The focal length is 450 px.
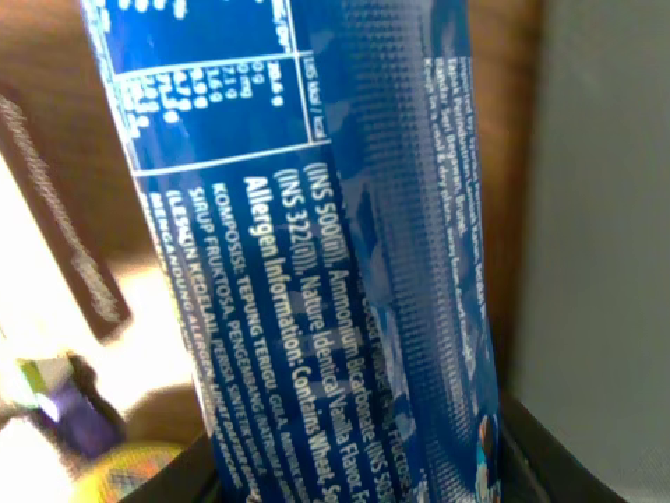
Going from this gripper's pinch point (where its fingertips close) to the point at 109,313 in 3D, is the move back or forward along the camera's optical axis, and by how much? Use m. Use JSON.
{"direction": "forward", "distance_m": 0.049}

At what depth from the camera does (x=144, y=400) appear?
19.1 cm

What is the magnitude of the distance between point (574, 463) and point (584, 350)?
149mm

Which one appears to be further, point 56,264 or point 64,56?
point 64,56

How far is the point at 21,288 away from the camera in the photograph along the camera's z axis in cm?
12.3

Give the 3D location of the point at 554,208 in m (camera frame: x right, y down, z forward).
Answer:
(0.087, -0.017, 0.173)

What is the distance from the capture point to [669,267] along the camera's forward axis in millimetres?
179

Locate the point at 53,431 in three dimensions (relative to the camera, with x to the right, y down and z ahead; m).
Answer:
(-0.105, 0.067, 0.178)

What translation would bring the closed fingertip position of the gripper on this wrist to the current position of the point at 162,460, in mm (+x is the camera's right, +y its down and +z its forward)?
(-73, 46, 84)

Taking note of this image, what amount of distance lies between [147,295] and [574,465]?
0.526 ft

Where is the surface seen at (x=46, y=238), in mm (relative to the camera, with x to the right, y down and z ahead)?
(-76, -4, 126)

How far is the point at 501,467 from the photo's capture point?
0.234 feet

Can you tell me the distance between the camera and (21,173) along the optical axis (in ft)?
0.408

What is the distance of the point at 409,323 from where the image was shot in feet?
0.199

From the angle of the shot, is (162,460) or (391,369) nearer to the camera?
(391,369)

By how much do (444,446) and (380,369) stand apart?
0.015m

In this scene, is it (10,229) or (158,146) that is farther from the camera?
(10,229)

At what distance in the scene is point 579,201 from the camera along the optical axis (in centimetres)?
17.3

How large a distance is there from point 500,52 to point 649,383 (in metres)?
0.159

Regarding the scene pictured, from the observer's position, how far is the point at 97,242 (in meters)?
0.176

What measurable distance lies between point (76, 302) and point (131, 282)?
51mm

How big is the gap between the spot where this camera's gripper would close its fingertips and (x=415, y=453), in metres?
0.033

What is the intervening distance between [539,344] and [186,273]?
17.1cm

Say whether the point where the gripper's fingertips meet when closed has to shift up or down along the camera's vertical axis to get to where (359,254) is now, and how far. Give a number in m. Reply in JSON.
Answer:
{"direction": "up", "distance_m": 0.033}

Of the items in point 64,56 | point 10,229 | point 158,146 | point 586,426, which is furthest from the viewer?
point 586,426

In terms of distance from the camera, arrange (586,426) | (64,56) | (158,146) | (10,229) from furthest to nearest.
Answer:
(586,426), (64,56), (10,229), (158,146)

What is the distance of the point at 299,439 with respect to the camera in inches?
2.42
